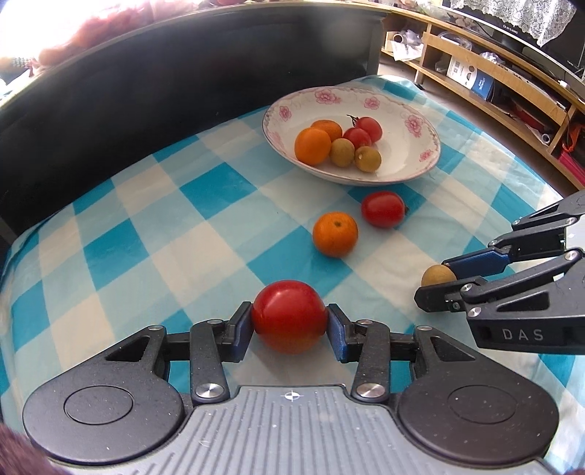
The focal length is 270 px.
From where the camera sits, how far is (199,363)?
0.246ft

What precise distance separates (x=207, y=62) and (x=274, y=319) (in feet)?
0.924

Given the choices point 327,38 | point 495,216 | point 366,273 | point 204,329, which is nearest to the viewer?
point 204,329

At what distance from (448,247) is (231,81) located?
0.965 ft

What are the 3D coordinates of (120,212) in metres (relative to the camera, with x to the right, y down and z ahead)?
(-0.168, -0.034, 0.228)

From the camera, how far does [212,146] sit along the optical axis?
28.3 cm

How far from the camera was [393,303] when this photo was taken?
18.2 cm

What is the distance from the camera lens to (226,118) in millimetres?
311

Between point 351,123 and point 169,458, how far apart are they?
333 mm

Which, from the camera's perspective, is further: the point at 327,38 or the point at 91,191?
the point at 327,38

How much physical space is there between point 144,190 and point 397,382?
0.276m

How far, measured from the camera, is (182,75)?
0.240m

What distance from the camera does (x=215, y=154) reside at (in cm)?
27.6

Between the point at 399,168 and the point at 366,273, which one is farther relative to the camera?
the point at 399,168

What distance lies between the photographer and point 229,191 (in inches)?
9.58

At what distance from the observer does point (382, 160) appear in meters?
0.260

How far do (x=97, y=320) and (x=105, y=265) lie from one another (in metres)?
0.051

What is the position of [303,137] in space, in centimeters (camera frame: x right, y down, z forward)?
(0.9, -9.5, 22.5)

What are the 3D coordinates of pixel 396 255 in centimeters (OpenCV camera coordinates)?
(8.1, 0.7, 20.4)

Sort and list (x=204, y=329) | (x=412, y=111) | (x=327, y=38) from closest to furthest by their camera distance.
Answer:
(x=204, y=329), (x=412, y=111), (x=327, y=38)

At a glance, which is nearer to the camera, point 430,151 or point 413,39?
point 430,151

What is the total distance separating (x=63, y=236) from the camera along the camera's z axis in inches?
8.21

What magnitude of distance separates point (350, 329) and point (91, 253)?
22.6 centimetres
